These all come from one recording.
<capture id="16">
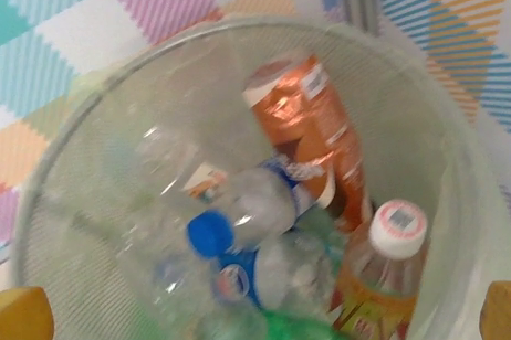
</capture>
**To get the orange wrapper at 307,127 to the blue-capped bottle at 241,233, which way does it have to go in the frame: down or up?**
down

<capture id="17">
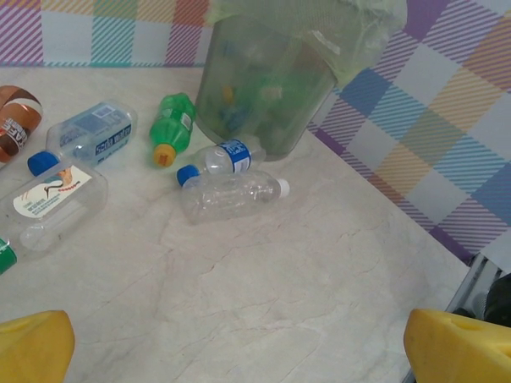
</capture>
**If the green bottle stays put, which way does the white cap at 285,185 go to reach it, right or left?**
left

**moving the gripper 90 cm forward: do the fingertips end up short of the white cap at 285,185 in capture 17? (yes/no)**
no

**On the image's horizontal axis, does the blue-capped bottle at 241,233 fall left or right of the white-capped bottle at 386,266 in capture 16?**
left

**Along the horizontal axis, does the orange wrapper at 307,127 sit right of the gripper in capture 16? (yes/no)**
yes

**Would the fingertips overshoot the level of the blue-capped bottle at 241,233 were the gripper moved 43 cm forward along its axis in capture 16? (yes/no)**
yes

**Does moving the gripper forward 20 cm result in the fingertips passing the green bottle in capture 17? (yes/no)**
no

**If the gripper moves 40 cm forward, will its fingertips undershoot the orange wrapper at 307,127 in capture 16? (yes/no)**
no

